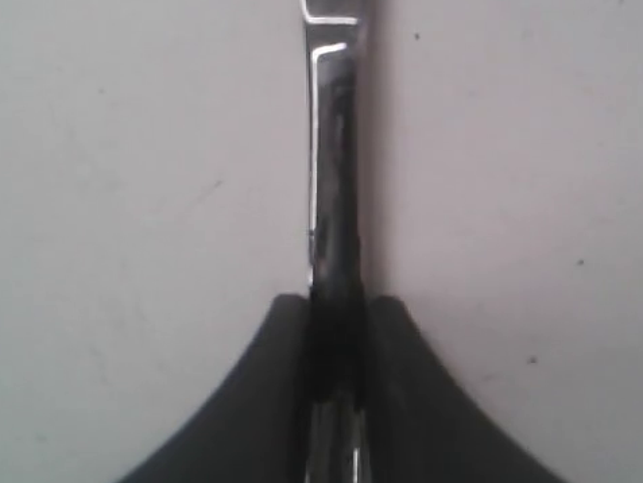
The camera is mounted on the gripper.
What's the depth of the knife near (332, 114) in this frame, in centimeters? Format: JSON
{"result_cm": 12.0}
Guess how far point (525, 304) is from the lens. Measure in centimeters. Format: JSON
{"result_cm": 12.8}
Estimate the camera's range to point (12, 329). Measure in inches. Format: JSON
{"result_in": 5.4}
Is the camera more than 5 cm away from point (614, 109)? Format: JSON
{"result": true}
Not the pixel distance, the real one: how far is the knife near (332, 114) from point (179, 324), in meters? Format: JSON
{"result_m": 0.051}
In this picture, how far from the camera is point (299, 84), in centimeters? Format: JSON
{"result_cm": 12.2}
